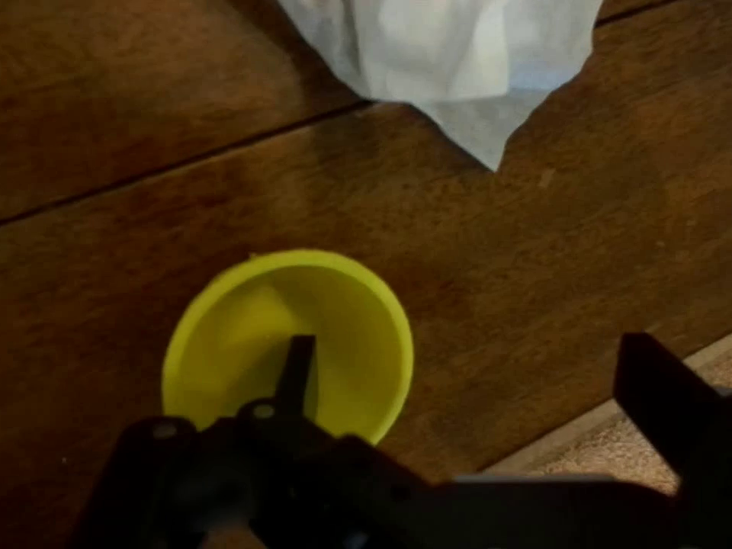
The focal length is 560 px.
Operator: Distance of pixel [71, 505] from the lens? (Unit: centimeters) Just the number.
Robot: 15.2
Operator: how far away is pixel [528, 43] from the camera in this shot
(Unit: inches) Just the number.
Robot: 6.3
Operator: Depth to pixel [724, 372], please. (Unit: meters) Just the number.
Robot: 0.238
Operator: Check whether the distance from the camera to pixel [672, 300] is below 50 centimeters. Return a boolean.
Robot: True
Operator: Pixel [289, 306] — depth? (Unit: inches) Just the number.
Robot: 6.2
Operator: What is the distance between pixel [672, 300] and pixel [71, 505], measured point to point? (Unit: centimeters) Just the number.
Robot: 22.4
